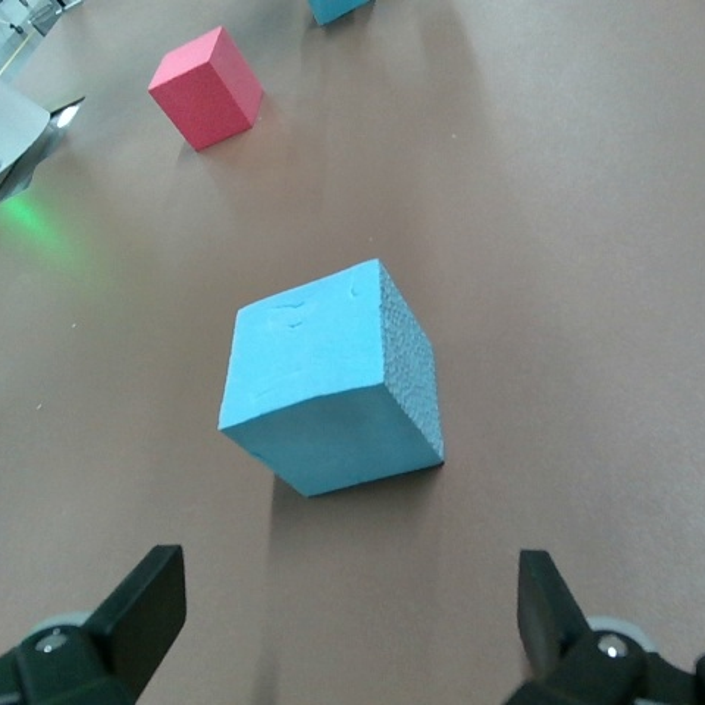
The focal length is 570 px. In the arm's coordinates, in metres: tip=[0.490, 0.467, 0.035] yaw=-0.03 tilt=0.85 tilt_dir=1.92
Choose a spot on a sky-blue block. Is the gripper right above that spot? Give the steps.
Sky-blue block: pixel (329, 389)
Spot straight below the gripper: (414, 598)
Offset right in the picture ≈ -0.004 m
Offset up in the picture ≈ 0.052 m
Picture right, in the arm's axes = (cos(yaw), sin(yaw)) = (cos(-0.03), sin(-0.03)) = (1.000, -0.030)
Picture up, in the arm's axes = (-sin(yaw), cos(yaw)) = (0.030, 1.000)
Move = offset right × picture right + offset up × picture up = -0.004 × (1.000, -0.030) + 0.052 × (0.030, 1.000) = (-0.002, 0.052) m
Target = tip + move = (0.490, 0.467) + (-0.002, 0.052) = (0.488, 0.519) m
Length of the move = √((-0.002)² + 0.052²) = 0.052 m
Lined up (within 0.02 m)? 0.052 ≥ 0.02, so no
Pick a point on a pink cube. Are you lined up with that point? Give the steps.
Pink cube: pixel (206, 87)
Spot straight below the gripper: (414, 598)
Offset right in the picture ≈ -0.140 m
Offset up in the picture ≈ 0.384 m
Picture right, in the arm's axes = (cos(yaw), sin(yaw)) = (cos(-0.03), sin(-0.03)) = (1.000, -0.030)
Picture up, in the arm's axes = (-sin(yaw), cos(yaw)) = (0.030, 1.000)
Move = offset right × picture right + offset up × picture up = -0.140 × (1.000, -0.030) + 0.384 × (0.030, 1.000) = (-0.128, 0.388) m
Target = tip + move = (0.490, 0.467) + (-0.128, 0.388) = (0.362, 0.855) m
Length of the move = √((-0.128)² + 0.388²) = 0.409 m
Lined up (within 0.02 m)? 0.409 ≥ 0.02, so no
